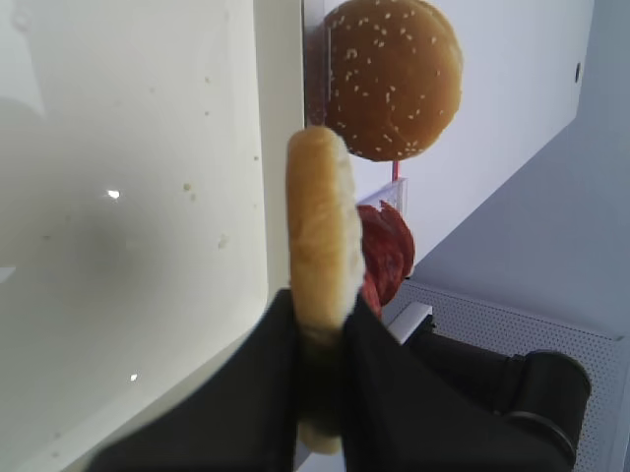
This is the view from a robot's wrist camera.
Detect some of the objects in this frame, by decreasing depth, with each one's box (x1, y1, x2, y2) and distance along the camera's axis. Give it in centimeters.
white cutting board: [304, 0, 595, 263], 80.2 cm
sesame burger bun: [324, 0, 463, 161], 24.7 cm
white cutting board: [0, 0, 268, 472], 20.7 cm

